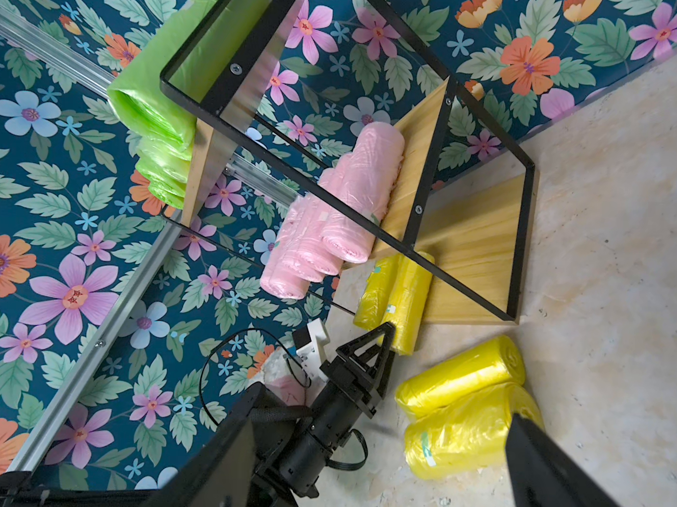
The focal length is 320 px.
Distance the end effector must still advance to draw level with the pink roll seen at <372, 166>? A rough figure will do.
26cm
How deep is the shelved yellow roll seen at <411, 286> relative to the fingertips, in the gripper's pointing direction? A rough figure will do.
32cm
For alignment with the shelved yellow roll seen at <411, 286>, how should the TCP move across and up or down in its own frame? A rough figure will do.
right: 5cm, then down: 15cm
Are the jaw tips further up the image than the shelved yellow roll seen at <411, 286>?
no
